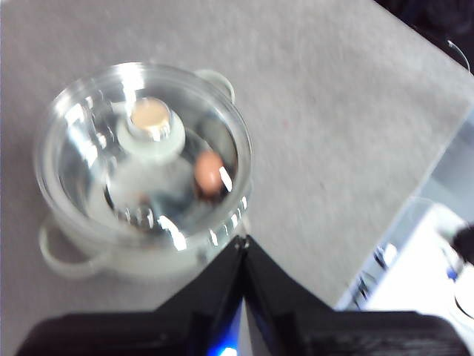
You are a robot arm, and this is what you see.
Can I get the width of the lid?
23.7 centimetres.

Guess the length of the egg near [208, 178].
6.7 centimetres.

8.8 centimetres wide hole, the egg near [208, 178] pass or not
Yes.

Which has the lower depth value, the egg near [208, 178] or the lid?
The lid.

